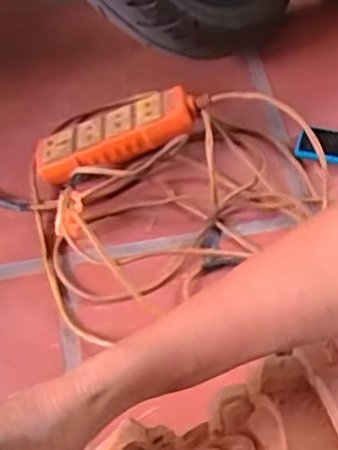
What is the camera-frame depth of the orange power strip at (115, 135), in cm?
81.4
